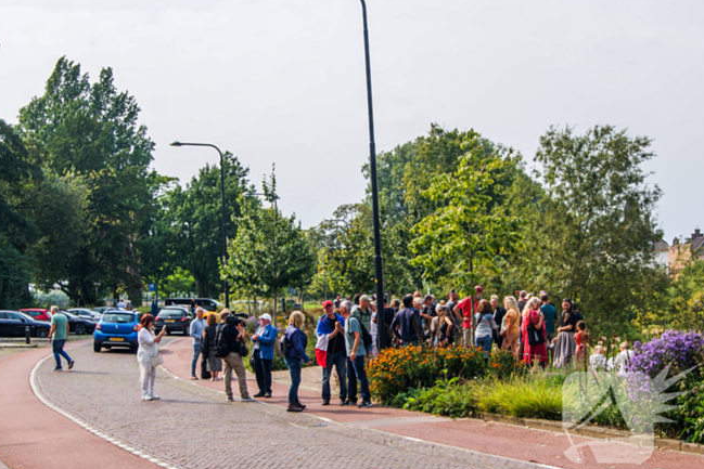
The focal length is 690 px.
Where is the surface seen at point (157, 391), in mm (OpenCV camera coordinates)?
(-4269, 3459, 15172)

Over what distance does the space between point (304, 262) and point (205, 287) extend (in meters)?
42.2

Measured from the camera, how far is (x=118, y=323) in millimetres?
26153

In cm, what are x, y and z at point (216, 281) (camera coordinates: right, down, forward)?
(-1303, 449, 6641)

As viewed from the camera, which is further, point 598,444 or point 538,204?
point 538,204

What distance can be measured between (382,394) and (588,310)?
20536 mm

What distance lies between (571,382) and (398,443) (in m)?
3.14

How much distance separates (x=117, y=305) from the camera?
173 ft

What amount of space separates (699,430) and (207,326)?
9950 millimetres

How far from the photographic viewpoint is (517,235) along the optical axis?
2106 cm

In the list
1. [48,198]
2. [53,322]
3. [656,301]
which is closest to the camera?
[53,322]

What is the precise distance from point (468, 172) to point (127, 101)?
62.3m

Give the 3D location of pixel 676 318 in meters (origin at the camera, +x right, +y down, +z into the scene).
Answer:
(12.26, 3.20, 26.07)

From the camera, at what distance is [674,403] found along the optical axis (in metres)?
8.51

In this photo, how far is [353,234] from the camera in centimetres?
3894

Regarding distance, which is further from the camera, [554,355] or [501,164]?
[501,164]

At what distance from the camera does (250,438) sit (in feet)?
31.1

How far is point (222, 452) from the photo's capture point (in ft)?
28.0

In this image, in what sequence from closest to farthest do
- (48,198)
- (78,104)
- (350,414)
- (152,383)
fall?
(350,414)
(152,383)
(48,198)
(78,104)

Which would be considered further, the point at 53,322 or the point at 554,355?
the point at 53,322

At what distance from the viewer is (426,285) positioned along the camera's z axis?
3947cm

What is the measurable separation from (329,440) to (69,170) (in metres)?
56.3

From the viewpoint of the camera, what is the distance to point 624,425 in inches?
354
